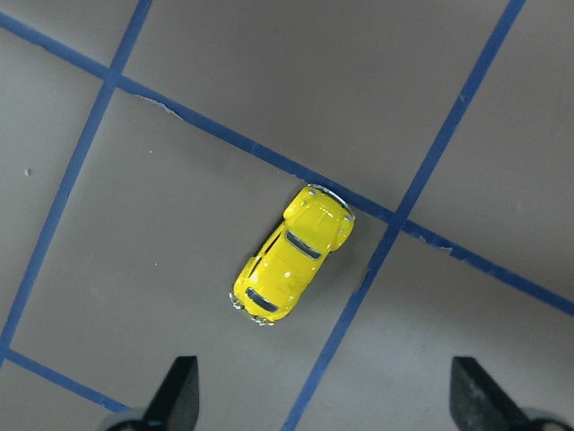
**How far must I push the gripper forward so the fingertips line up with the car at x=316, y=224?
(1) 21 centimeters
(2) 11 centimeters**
(2) 11 centimeters

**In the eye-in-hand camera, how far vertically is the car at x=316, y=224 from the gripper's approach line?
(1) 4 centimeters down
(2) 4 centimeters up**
(2) 4 centimeters up

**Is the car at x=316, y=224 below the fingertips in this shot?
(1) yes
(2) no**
(2) no

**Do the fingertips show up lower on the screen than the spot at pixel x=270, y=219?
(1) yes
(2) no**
(1) yes

